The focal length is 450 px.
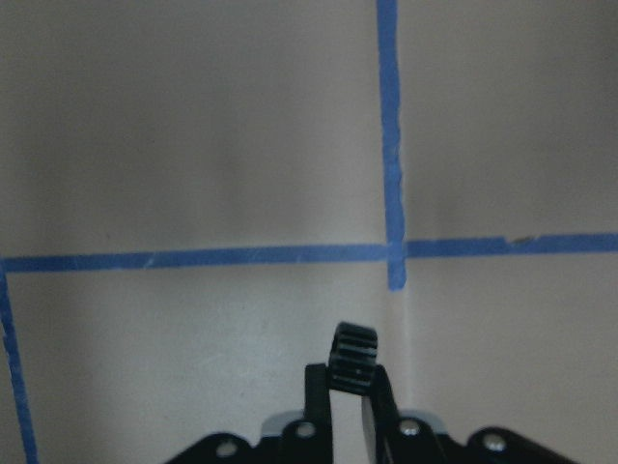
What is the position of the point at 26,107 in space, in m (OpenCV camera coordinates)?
(-0.163, -0.071, 0.256)

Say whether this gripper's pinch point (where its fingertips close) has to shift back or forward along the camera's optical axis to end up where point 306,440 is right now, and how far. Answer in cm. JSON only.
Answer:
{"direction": "back", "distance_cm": 5.1}

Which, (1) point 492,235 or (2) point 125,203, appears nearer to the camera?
(1) point 492,235

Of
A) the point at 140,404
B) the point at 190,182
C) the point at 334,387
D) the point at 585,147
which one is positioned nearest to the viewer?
the point at 334,387

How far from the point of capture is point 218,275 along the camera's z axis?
0.26 meters

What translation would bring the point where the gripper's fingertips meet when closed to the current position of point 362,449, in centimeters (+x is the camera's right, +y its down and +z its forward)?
(1.8, 6.8, 9.8)

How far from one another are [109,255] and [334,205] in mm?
135

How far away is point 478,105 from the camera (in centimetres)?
22.1

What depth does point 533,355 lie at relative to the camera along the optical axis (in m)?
0.24

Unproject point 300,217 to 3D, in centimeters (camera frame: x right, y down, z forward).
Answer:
(-0.6, -0.8, 24.2)

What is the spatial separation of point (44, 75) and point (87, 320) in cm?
14.4

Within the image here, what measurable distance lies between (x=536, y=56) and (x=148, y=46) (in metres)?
0.20

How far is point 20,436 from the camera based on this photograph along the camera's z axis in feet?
0.96

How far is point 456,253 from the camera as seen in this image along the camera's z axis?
23.3 centimetres

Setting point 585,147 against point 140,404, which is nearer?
point 585,147

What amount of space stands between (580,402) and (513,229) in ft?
0.33

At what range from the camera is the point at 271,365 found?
0.848ft

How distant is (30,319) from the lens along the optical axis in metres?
0.28

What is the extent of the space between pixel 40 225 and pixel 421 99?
22.9 centimetres

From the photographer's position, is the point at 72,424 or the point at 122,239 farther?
the point at 72,424

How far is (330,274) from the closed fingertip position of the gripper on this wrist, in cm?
9.2

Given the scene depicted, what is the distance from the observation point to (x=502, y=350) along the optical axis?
0.781 feet

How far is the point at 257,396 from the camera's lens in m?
0.26

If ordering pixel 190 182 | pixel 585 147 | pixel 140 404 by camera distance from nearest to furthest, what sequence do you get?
pixel 585 147 < pixel 190 182 < pixel 140 404

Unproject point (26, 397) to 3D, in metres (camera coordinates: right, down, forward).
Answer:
(-0.183, 0.107, 0.288)

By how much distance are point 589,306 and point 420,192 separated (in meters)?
0.10

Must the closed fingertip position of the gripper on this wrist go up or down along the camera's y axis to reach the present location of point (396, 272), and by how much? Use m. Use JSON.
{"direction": "up", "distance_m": 0.036}
